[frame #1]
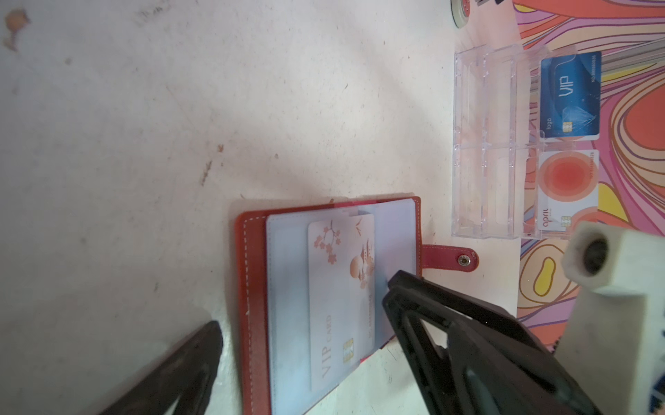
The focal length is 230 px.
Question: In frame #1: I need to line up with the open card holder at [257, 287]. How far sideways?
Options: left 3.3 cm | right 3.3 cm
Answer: left 3.3 cm

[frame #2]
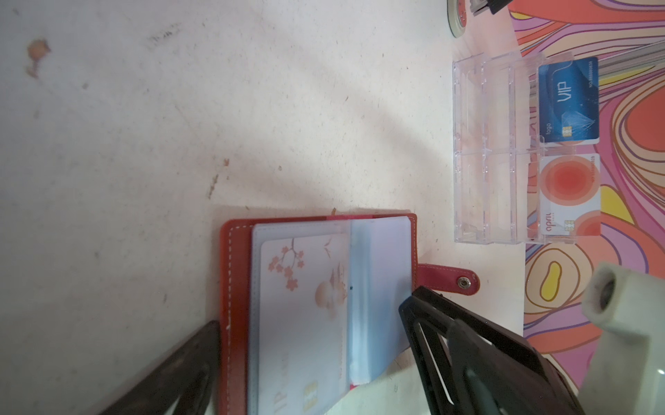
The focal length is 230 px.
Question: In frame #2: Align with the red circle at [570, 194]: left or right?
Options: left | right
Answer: right

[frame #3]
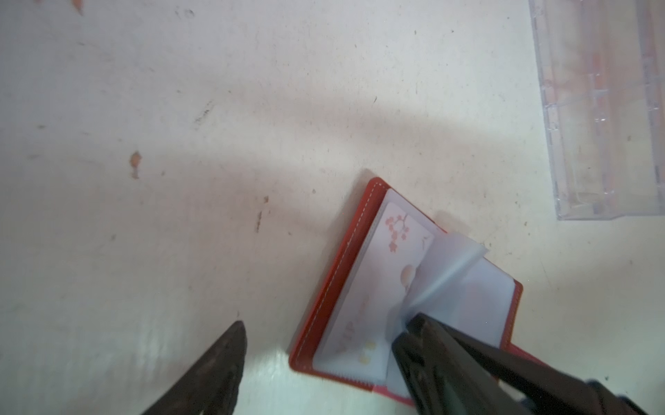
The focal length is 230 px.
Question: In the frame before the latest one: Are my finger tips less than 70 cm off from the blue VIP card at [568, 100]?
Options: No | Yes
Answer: Yes

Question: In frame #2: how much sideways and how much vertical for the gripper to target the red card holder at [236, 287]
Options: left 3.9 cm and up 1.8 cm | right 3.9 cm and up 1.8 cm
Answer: left 3.9 cm and up 1.8 cm

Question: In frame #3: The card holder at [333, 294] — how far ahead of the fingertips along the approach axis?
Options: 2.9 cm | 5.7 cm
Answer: 2.9 cm

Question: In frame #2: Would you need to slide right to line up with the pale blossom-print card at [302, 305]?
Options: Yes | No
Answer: No

